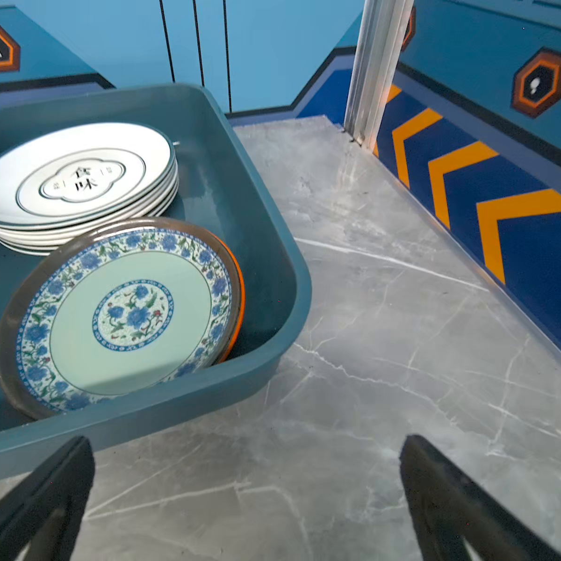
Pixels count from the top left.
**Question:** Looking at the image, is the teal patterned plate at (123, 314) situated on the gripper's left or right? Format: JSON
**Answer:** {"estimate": "left"}

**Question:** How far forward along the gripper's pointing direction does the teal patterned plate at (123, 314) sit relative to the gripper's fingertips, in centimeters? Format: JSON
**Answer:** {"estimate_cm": 12.0}

